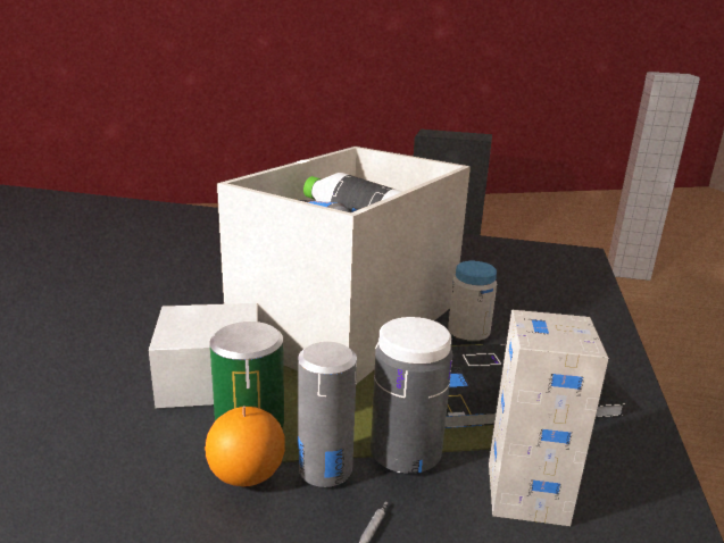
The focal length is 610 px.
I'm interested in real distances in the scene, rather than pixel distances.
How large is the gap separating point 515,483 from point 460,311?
1.071 ft

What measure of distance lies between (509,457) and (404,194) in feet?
1.085

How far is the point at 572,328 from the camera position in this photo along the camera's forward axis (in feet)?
1.723

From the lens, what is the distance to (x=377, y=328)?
760mm

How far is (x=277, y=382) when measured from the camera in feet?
2.054

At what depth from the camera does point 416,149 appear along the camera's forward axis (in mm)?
2520

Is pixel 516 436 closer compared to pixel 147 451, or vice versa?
pixel 516 436

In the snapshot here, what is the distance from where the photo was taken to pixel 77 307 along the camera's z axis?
0.911 meters

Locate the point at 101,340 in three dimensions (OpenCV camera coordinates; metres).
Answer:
(-0.352, 0.093, 0.825)

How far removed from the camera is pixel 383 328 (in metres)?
0.583

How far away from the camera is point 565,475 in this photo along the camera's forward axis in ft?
1.746

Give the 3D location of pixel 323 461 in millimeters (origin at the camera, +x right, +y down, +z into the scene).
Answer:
(-36, 177, 567)

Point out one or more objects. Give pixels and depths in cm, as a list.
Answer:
- can (326, 412): 54.5 cm
- jar (472, 301): 82.8 cm
- plug (373, 525): 53.5 cm

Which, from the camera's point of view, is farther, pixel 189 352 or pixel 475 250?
pixel 475 250

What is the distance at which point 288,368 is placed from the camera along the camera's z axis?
0.774 metres

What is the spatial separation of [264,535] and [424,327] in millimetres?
235

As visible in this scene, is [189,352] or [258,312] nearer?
[189,352]
